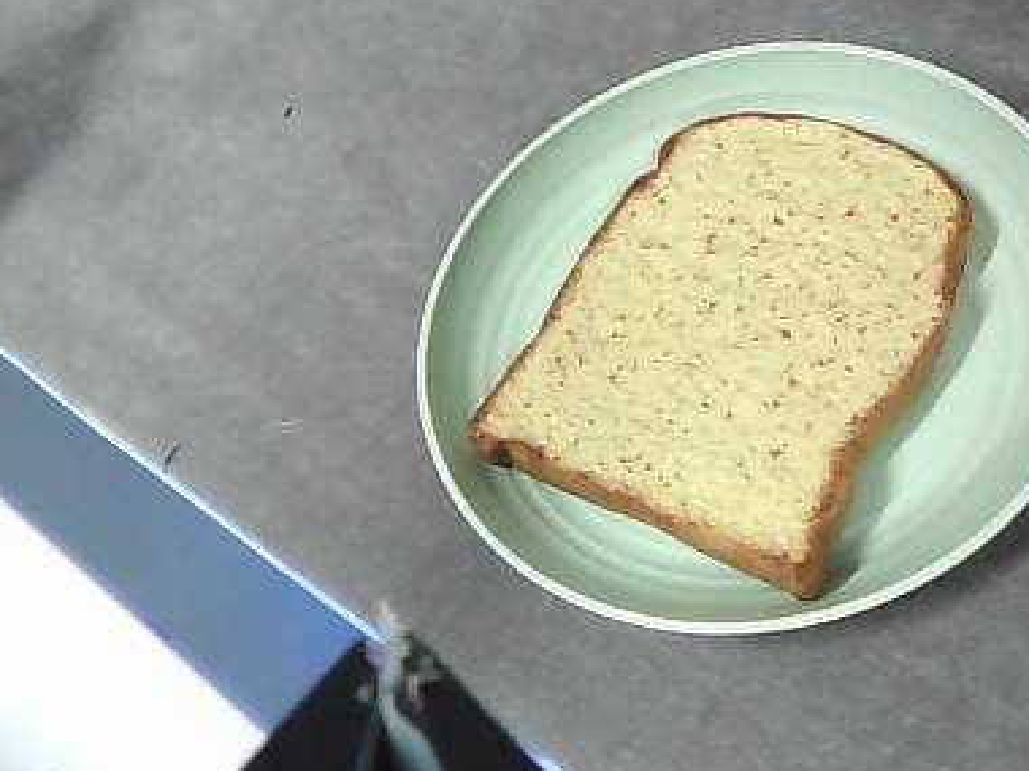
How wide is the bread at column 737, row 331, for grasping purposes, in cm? About 11.0 centimetres
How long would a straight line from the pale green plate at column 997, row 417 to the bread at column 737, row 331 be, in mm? About 75 millimetres
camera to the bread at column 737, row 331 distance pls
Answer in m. About 0.365 metres
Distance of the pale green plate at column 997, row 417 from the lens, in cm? About 34.7 centimetres
